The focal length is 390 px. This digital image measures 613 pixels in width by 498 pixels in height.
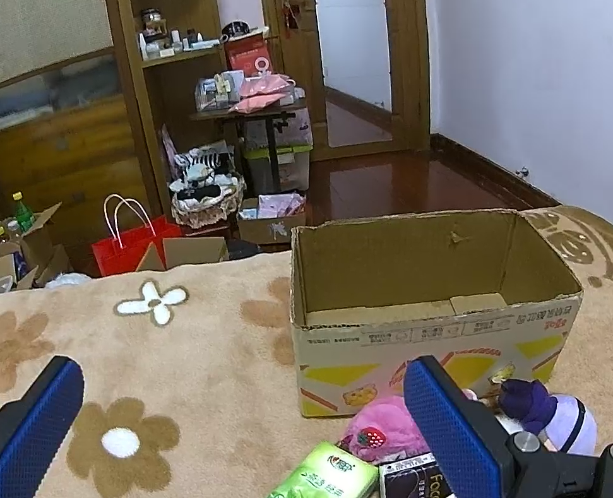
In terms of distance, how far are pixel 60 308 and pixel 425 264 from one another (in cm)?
47.1

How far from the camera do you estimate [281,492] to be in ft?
0.759

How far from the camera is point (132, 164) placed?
52.14 inches

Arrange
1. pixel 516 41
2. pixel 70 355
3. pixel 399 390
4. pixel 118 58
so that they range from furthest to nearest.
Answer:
pixel 516 41 → pixel 118 58 → pixel 70 355 → pixel 399 390

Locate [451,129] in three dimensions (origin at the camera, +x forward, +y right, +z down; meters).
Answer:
(2.066, 0.854, -0.677)

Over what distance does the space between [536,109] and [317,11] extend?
3.870ft

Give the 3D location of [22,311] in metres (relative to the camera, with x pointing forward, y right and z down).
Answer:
(0.447, -0.403, 0.092)

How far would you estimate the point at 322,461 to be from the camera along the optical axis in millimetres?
250

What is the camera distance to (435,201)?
171.4 cm

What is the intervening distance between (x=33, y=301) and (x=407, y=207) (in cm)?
150.8

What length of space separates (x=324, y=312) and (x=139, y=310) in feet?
0.751

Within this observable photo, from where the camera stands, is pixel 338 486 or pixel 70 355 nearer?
pixel 338 486

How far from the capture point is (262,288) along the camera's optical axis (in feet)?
1.573

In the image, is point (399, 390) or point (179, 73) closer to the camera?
point (399, 390)

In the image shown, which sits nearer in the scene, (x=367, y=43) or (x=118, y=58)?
(x=118, y=58)

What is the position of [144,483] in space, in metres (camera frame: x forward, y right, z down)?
(0.255, -0.124, 0.193)

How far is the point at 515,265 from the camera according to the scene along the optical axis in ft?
1.261

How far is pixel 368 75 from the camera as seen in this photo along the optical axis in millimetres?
2004

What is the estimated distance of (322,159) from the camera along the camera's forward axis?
7.180ft

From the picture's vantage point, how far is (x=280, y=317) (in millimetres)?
432

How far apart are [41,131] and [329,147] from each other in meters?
1.487

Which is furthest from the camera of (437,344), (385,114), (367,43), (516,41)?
(385,114)

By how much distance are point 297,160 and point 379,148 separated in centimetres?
75.7
